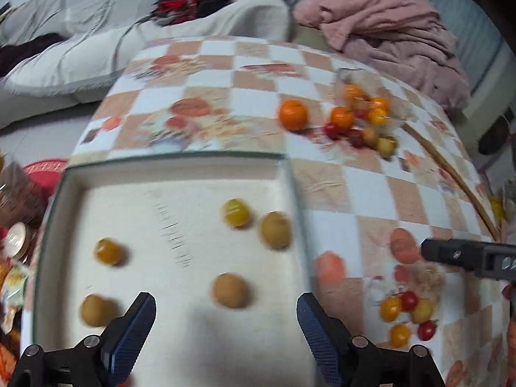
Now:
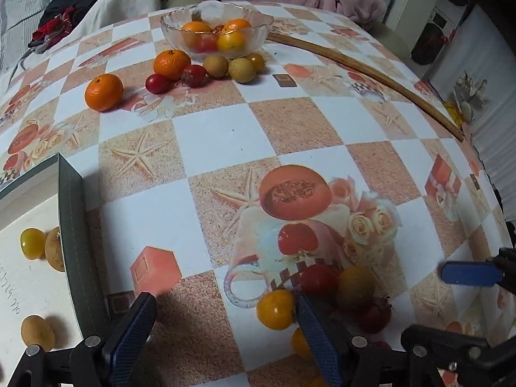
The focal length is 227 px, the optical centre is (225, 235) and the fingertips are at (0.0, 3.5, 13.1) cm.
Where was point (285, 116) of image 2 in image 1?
[403, 194]
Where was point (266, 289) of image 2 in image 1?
[384, 297]
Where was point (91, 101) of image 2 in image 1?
[284, 118]
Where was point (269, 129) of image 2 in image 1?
[395, 200]
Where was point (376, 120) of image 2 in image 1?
[447, 212]
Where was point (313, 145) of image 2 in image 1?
[415, 220]
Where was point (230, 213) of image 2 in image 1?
[373, 246]
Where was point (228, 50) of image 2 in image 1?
[376, 126]
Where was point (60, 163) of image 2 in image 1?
[287, 164]
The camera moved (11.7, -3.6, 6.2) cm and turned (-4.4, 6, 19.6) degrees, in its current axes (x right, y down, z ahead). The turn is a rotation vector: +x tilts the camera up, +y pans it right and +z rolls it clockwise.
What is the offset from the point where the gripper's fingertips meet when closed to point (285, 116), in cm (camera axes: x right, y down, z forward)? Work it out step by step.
Match in image 1: (403, 194)
Lens distortion: too large to triangulate
Depth ≈ 16.8 cm
Right of the camera ≈ 5.1 cm
Down from the camera ≈ -10.0 cm
From the fingertips = (right, down, depth) - fingertips = (5.1, -10.0, 16.8) - (0.0, 3.5, 13.1) = (5.1, -13.5, 3.7) cm
Would closing now pinch that exact spot? no
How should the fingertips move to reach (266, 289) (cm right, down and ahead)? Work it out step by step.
Match in image 1: (384, 297)
Lens distortion: too large to triangulate
Depth ≈ 12.7 cm
Right of the camera = (x - centre x) · depth / focal length = (266 - 225) · 12.7 / 227 = 2.3 cm
Down from the camera = (y - centre y) · depth / focal length = (289 - 235) · 12.7 / 227 = 3.0 cm
From the fingertips = (right, down, depth) - fingertips = (2.3, 3.0, 12.7) - (0.0, 3.5, 13.1) = (2.3, -0.5, -0.4) cm
Would closing now pinch that exact spot? maybe
